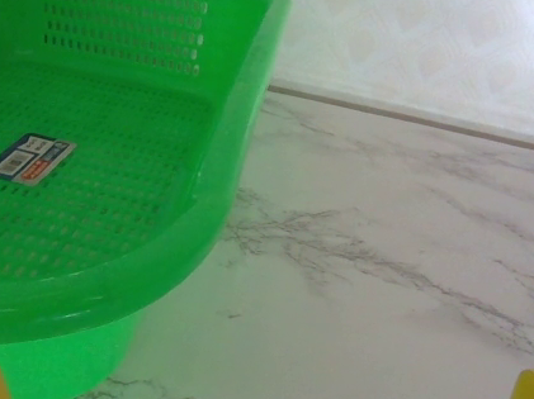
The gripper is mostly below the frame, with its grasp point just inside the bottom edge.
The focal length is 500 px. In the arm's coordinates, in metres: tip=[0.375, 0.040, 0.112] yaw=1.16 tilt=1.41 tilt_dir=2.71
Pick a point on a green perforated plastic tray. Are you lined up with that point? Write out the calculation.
Green perforated plastic tray: at (217, 179)
Where the gripper would land if lowered vertically: below the image
Error right in the image ≈ -0.014 m
Error up in the image ≈ 0.084 m
Image right, in the arm's axes = (cos(yaw), sin(yaw)) = (cos(1.16), sin(1.16)) = (0.399, 0.917)
Image up, in the arm's axes = (-sin(yaw), cos(yaw)) = (-0.917, 0.399)
Move = error right * image right + error up * image up = -0.014 * (0.399, 0.917) + 0.084 * (-0.917, 0.399) = (-0.083, 0.021) m
Goal = tip + move = (0.375, 0.040) + (-0.083, 0.021) = (0.292, 0.061) m
Length of the move = sqrt((-0.083)^2 + 0.021^2) = 0.086 m
Lined up (within 0.02 m)? 0.086 >= 0.02, so no
